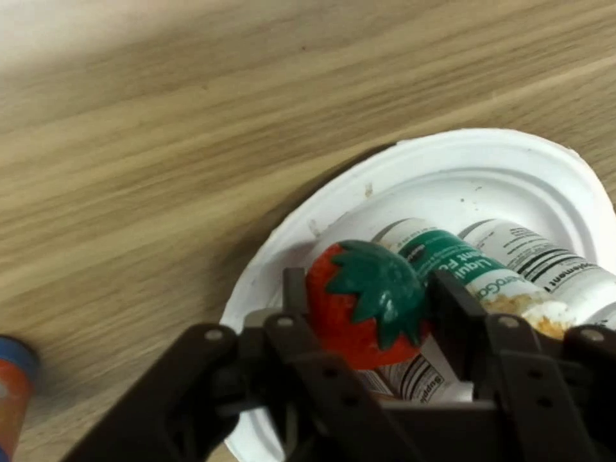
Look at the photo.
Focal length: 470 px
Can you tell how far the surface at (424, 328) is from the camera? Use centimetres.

The depth is 16.3 centimetres.

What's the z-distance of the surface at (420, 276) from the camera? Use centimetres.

Close to 18.4 centimetres.

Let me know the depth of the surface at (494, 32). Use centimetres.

19.7 centimetres or so.

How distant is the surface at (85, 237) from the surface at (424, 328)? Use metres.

Somewhere around 0.131 metres.

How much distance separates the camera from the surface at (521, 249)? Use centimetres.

About 19.7 centimetres.

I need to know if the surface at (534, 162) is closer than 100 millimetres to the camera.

No

